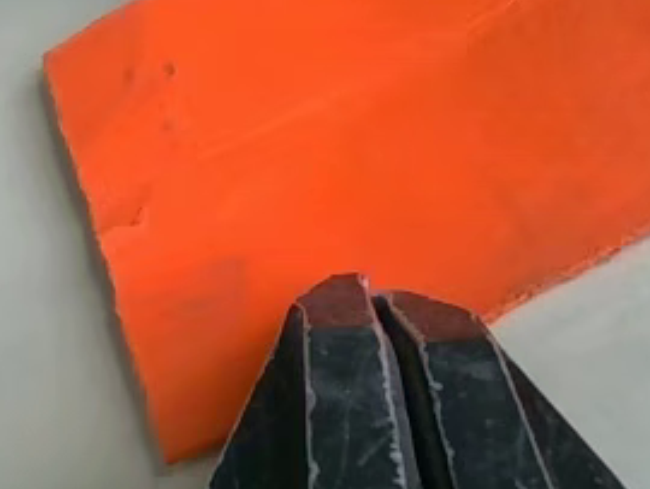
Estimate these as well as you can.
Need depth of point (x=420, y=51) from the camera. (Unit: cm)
around 12.0 centimetres
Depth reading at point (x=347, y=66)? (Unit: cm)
around 12.3 centimetres
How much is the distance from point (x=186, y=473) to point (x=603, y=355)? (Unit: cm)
around 4.6 centimetres
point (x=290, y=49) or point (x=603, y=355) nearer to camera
point (x=603, y=355)
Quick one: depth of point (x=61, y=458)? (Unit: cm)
around 10.5 centimetres
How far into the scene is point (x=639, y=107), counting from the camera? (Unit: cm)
around 10.8 centimetres
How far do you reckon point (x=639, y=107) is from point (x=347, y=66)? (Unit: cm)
around 3.7 centimetres
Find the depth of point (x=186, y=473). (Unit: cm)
around 10.2 centimetres
